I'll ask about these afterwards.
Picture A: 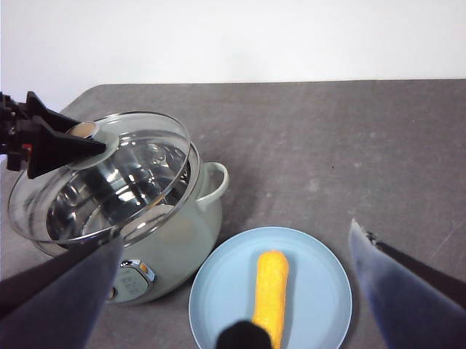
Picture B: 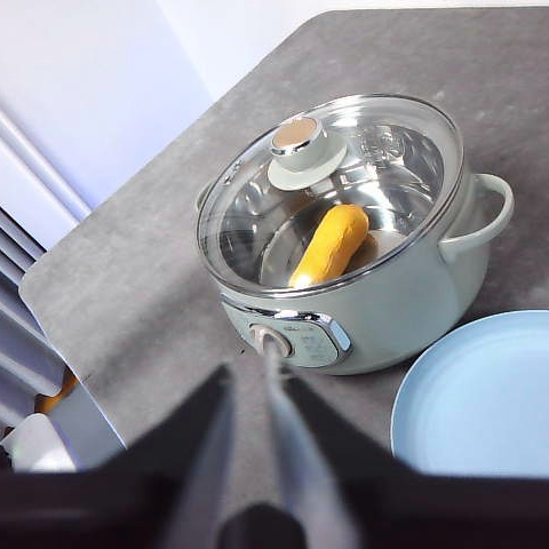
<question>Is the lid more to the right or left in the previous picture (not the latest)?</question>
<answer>Left</answer>
